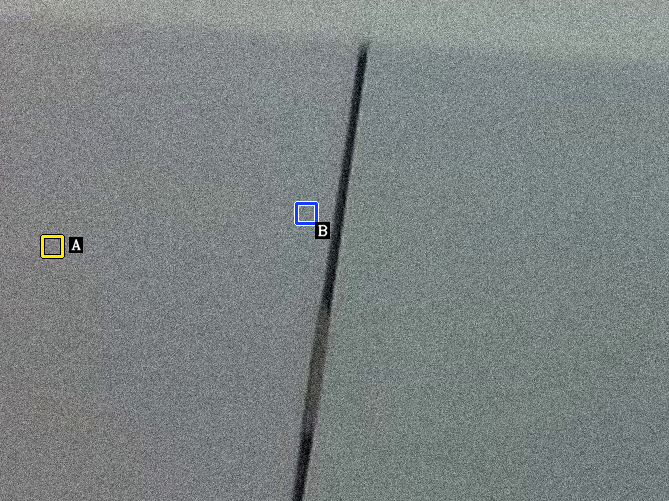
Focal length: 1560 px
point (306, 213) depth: 531 millimetres
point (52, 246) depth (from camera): 527 millimetres
